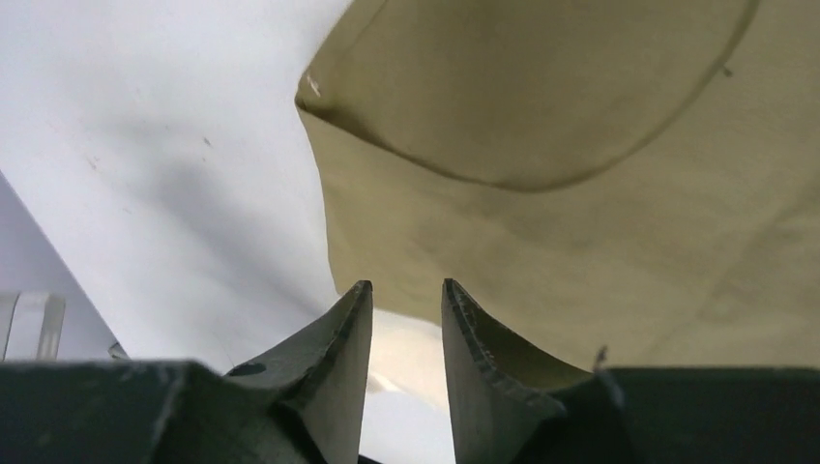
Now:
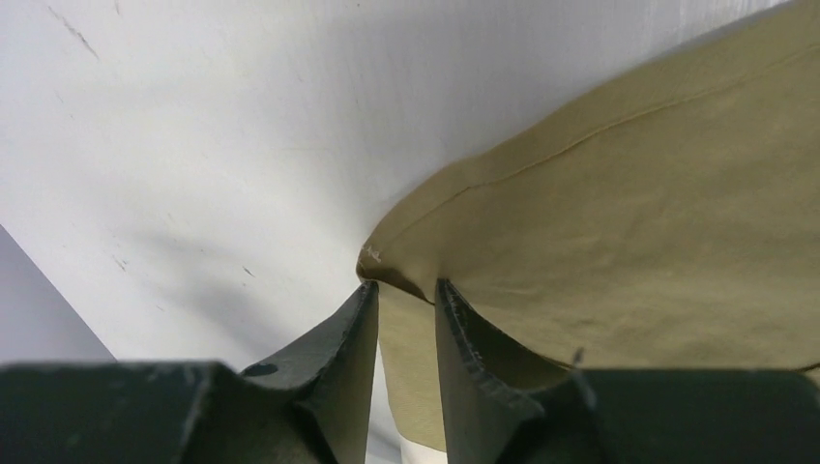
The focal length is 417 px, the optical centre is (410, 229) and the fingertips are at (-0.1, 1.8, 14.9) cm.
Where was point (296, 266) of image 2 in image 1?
[249, 125]
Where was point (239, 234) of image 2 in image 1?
[199, 99]
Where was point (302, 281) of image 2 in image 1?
[254, 142]
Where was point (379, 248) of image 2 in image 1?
[318, 78]
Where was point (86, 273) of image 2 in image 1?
[58, 181]
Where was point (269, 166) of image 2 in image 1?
[224, 14]
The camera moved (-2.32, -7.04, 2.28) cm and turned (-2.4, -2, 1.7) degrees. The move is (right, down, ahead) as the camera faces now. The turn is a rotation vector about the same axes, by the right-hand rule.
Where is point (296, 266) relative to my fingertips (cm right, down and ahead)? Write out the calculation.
Match in image 1: (249, 125)
Lens distortion: small
Corrected for the turn = (249, 125) rotated by (2.4, 2, -1.7) degrees = (261, 112)
Disparity in y = 112 − 266 = -154 px
Pixels from centre = 112 − 229 = -117 px
Depth = (focal length × move down − pixels from centre × move ahead) / disparity = (417 × (-7.04) − (-117) × 2.28) / (-154) = (-2935.68 − (-266.76)) / (-154) = -2668.92 / (-154) = 17.3 cm
Right of the camera = (x − centre x) × depth / focal length = (296 − 410) × 17.3 / 417 = -4.7 cm
Down from the camera = (y − centre y) × depth / focal length = (266 − 229) × 17.3 / 417 = 1.5 cm
Offset = (right, down, depth) − fingertips = (-4.7, 1.5, 17.3) − (-0.1, 1.8, 14.9) = (-4.6, -0.3, 2.4) cm
If I closed now, would that point be between the fingertips? no
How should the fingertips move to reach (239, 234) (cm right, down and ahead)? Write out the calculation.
Match in image 1: (199, 99)
Lens distortion: small
Corrected for the turn = (199, 99) rotated by (2.4, 2, -1.7) degrees = (210, 88)
Disparity in y = 88 − 234 = -146 px
Pixels from centre = 88 − 229 = -141 px
Depth = (focal length × move down − pixels from centre × move ahead) / disparity = (417 × (-7.04) − (-141) × 2.28) / (-146) = (-2935.68 − (-321.48)) / (-146) = -2614.2 / (-146) = 17.9 cm
Right of the camera = (x − centre x) × depth / focal length = (239 − 410) × 17.9 / 417 = -7.3 cm
Down from the camera = (y − centre y) × depth / focal length = (234 − 229) × 17.9 / 417 = 0.2 cm
Offset = (right, down, depth) − fingertips = (-7.3, 0.2, 17.9) − (-0.1, 1.8, 14.9) = (-7.2, -1.6, 3.0) cm
If I closed now, would that point be between the fingertips? no
